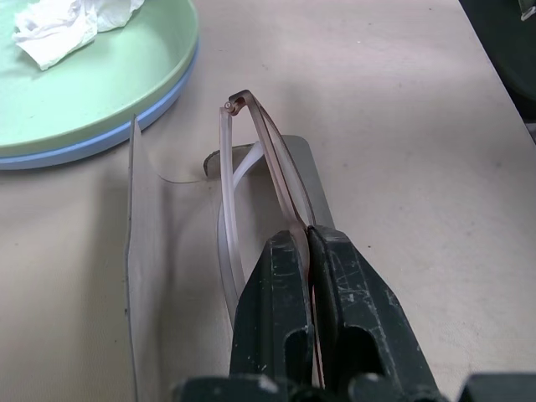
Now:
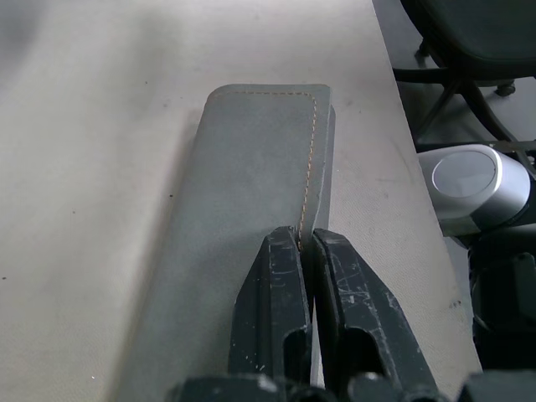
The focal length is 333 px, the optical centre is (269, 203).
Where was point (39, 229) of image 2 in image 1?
hidden
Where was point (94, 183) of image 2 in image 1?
hidden
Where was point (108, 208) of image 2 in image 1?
hidden
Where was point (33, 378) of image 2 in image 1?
out of view
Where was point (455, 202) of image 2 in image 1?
out of view
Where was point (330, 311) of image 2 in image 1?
on the gripper
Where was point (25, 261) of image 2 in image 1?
hidden
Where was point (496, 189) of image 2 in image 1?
out of view
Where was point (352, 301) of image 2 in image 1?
on the gripper
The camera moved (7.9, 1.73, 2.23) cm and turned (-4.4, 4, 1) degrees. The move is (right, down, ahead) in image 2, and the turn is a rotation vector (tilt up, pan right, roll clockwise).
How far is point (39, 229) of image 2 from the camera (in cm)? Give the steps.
Match in image 1: hidden, so can't triangulate
Depth by eye: about 14.2 cm
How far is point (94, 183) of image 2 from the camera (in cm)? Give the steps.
Match in image 1: hidden, so can't triangulate
Depth by eye: about 15.4 cm
